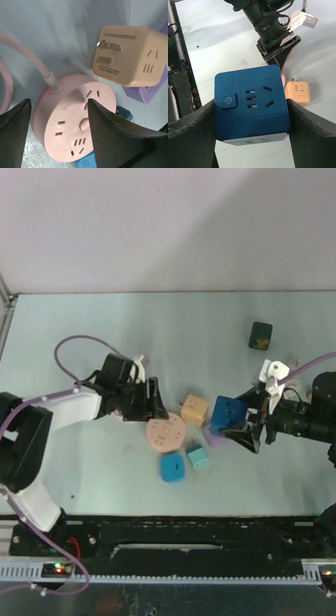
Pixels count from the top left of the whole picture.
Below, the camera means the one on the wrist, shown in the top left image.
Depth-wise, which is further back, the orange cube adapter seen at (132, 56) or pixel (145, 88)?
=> Pixel (145, 88) is further away.
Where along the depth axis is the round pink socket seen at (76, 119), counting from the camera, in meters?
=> Approximately 0.157 m.
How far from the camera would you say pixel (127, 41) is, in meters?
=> It's 0.149 m away.
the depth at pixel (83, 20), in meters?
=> It's 0.159 m away.
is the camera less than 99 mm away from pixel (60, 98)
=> no
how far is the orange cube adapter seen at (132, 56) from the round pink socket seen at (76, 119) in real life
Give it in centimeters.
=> approx 8.2 cm
